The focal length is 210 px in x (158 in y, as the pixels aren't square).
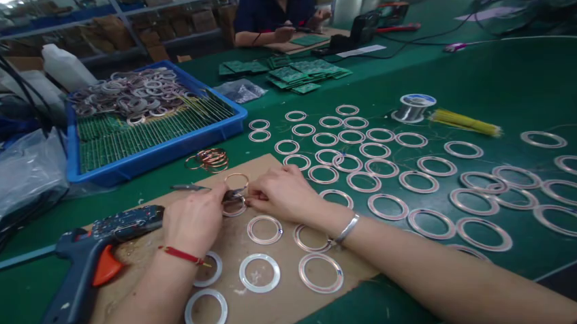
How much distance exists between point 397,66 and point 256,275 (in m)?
0.816

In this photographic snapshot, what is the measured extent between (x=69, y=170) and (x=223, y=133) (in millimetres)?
309

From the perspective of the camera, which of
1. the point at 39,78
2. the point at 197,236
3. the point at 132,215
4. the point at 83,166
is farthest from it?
the point at 39,78

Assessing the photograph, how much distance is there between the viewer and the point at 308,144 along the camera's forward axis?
45.9cm

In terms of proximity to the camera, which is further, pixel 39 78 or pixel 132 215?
pixel 39 78

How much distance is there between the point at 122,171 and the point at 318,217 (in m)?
0.359

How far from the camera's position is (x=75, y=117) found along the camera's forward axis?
0.452m

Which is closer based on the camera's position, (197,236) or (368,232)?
(197,236)

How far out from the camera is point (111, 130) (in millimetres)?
412

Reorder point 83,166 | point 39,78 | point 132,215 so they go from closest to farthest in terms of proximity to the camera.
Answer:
point 132,215, point 83,166, point 39,78

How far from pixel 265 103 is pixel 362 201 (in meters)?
0.401

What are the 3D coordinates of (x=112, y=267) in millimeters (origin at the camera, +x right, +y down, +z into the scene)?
(-244, 197, 270)

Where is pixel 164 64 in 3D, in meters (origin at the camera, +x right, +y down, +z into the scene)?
(-0.437, -0.464, 0.638)

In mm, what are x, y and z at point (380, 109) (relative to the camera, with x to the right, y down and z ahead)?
(207, -166, 544)

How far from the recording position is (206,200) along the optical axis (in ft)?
0.877

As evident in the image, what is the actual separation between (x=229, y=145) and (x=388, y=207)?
0.321m

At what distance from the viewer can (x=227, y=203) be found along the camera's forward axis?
0.355 meters

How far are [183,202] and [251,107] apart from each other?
0.416 m

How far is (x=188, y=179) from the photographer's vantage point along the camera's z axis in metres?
0.399

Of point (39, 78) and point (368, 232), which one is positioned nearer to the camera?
point (368, 232)

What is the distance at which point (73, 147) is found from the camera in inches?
14.53

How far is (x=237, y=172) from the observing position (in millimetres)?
401

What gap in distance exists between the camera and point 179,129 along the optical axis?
417 millimetres
